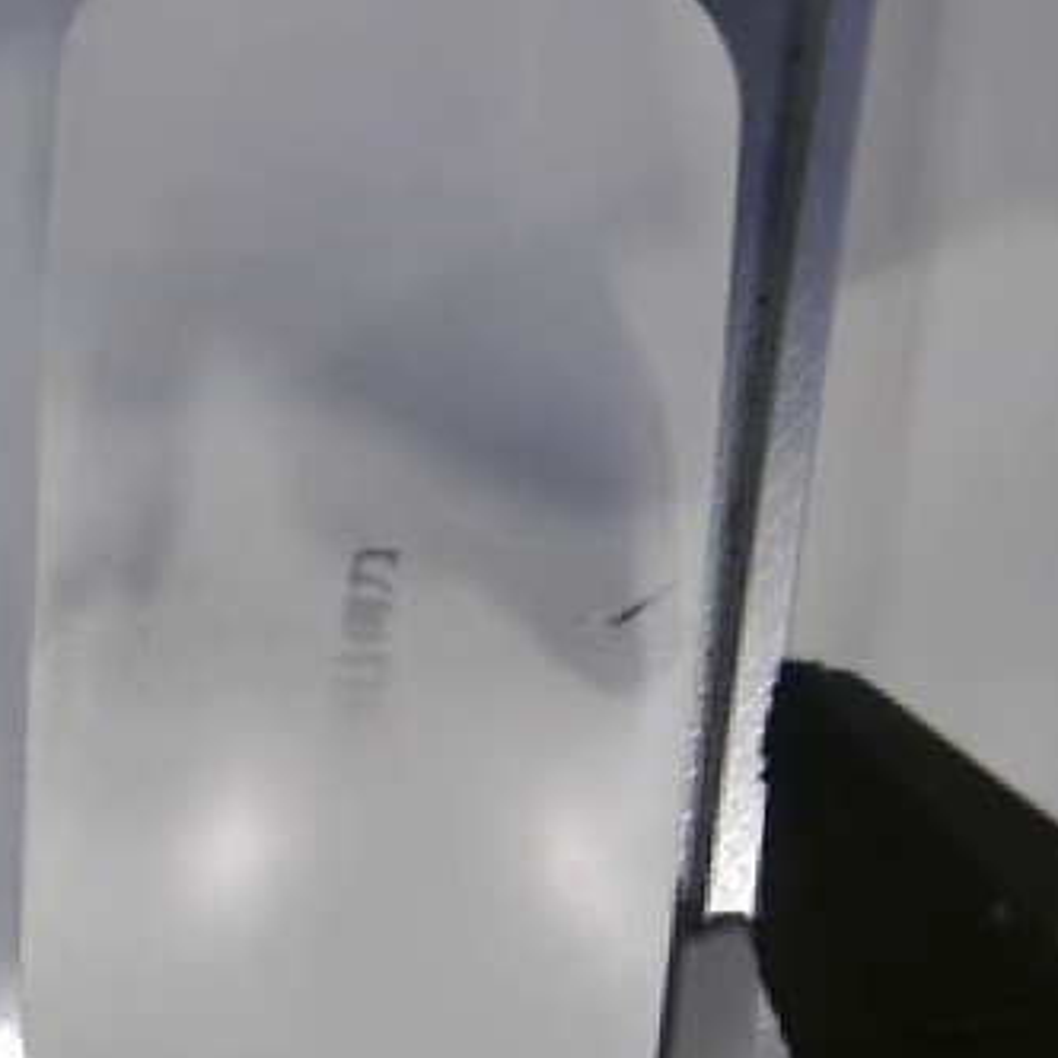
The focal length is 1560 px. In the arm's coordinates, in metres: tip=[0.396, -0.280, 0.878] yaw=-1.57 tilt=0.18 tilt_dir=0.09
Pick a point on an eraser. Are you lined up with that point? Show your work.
Eraser: pixel (384, 473)
Going straight down, the gripper lands at: (306, 662)
Error right in the picture: about 0.007 m
Error up in the picture: about 0.018 m
Picture right, in the arm's axes = (cos(yaw), sin(yaw)) = (cos(-1.57), sin(-1.57)) = (0.001, -1.000)
Picture up, in the arm's axes = (-sin(yaw), cos(yaw)) = (1.000, 0.001)
Move = error right * picture right + error up * picture up = 0.007 * (0.001, -1.000) + 0.018 * (1.000, 0.001) = (0.018, -0.007) m
New position = tip + move = (0.396, -0.280) + (0.018, -0.007) = (0.414, -0.287) m
Length of the move = sqrt(0.018^2 + (-0.007)^2) = 0.019 m
Lined up (within 0.02 m)? 0.019 < 0.02, so yes
